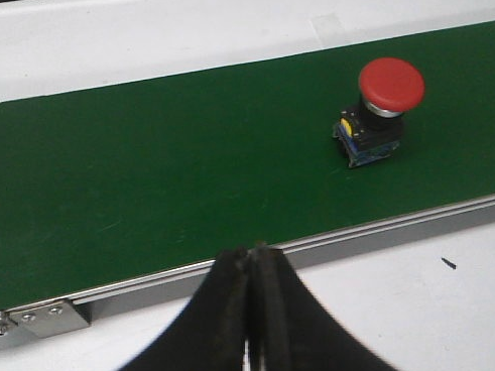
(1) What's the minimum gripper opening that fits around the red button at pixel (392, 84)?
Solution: 4 cm
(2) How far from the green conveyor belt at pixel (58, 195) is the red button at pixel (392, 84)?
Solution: 22 cm
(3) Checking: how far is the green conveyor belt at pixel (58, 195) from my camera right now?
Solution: 32 cm
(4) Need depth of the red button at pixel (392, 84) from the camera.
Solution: 28 cm
